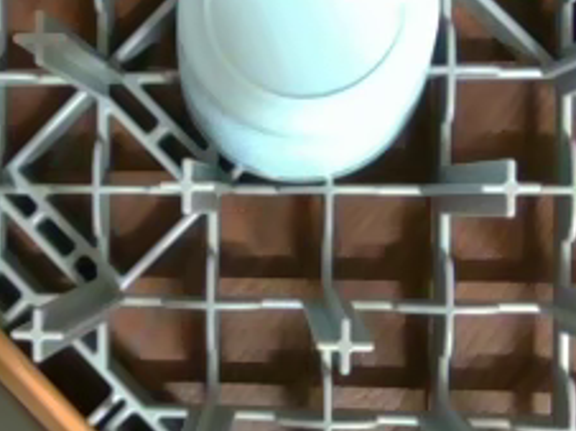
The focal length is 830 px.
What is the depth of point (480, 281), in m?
0.281
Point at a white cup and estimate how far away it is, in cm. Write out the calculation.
Pixel: (309, 8)
Edge pixels: (179, 29), (437, 29)
Span in pixels = 437 - 179 = 258 px
Actual span ~ 5.6 cm
Depth = focal length * actual span / span in pixels = 830 * 5.6 / 258 = 18.0 cm
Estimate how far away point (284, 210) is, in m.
0.288
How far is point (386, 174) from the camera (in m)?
0.280
